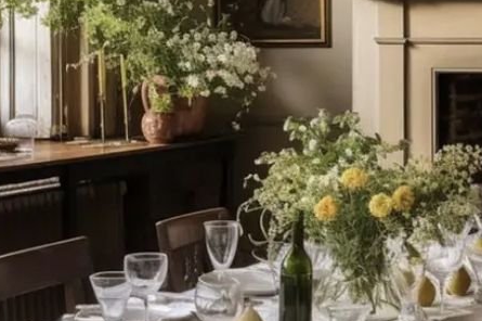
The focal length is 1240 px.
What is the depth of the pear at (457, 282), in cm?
288.5
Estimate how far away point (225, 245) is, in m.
2.668
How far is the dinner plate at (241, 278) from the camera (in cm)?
295.9
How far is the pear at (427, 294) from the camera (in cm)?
271.3
